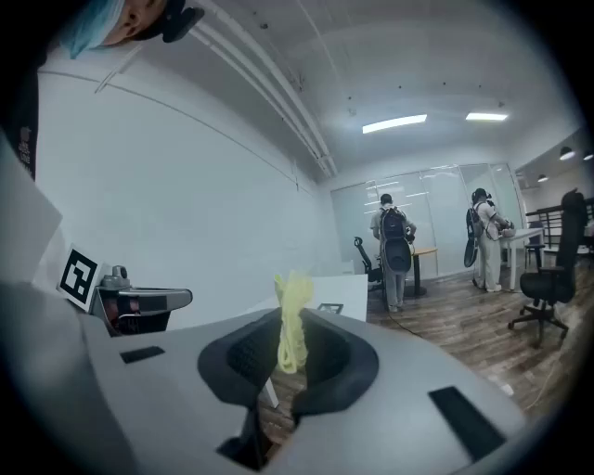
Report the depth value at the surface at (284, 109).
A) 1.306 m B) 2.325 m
A
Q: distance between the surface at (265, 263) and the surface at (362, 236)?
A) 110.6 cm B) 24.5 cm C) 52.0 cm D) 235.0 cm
D
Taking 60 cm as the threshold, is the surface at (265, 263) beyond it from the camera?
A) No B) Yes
B
